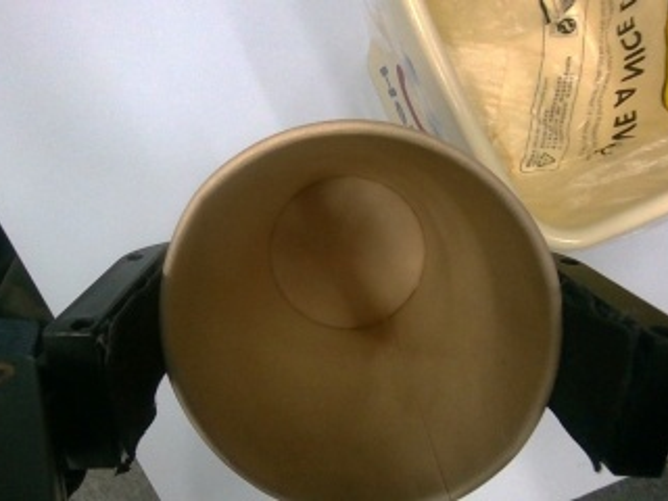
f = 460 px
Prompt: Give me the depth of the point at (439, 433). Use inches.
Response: 3.7 inches

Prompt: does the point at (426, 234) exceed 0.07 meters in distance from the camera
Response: Yes

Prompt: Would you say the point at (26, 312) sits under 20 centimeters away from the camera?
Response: No

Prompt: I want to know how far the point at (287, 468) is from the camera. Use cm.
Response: 8.6 centimeters

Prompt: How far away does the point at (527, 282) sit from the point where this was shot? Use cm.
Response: 8.5 centimeters

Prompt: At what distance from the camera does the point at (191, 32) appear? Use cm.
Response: 31.0 centimeters

